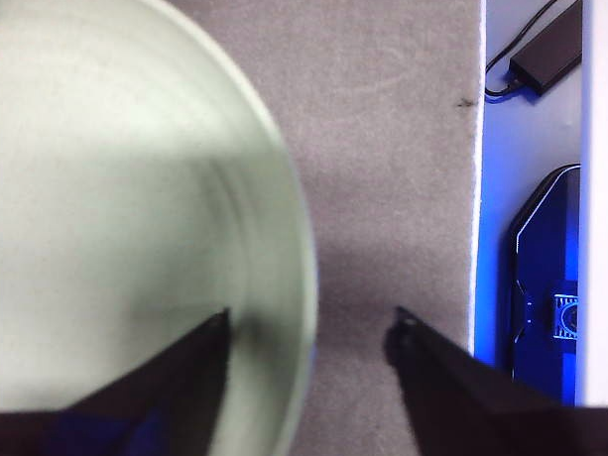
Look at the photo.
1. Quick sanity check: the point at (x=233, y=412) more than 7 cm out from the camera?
yes
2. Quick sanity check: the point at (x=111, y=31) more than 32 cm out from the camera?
no
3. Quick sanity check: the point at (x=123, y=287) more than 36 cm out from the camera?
no
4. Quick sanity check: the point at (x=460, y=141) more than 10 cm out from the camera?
yes
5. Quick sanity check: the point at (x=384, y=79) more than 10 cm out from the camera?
yes
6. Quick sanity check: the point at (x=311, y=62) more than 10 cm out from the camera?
yes
